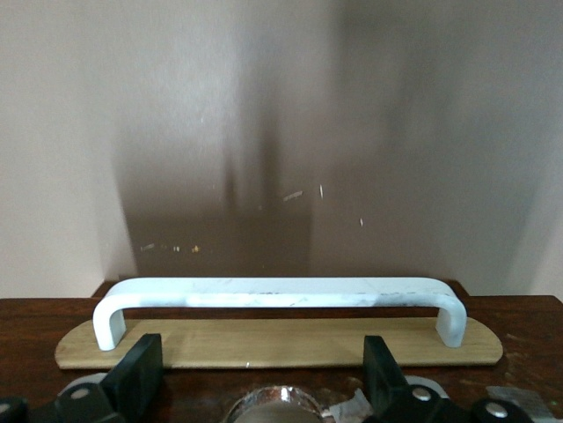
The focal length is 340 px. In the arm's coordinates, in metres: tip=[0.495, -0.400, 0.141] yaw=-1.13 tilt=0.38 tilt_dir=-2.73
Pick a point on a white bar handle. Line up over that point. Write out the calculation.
White bar handle: pixel (282, 292)
Spot straight below the gripper: (272, 208)
Gap right in the picture ≈ 0.010 m
Gap up in the picture ≈ 0.012 m, after correcting for the viewing angle (in raw pixels, the point is below the landing spot)
Picture right, in the arm's axes = (cos(yaw), sin(yaw)) = (cos(-1.13), sin(-1.13)) = (0.427, -0.904)
Picture up, in the arm's axes = (-sin(yaw), cos(yaw)) = (0.904, 0.427)
Move = gap right * picture right + gap up * picture up = 0.010 * (0.427, -0.904) + 0.012 * (0.904, 0.427) = (0.015, -0.004) m
Target = tip + move = (0.495, -0.400) + (0.015, -0.004) = (0.510, -0.404) m
Length of the move = sqrt(0.015^2 + (-0.004)^2) = 0.016 m
Lined up before the move (within 0.02 m)? 0.016 < 0.02, so yes
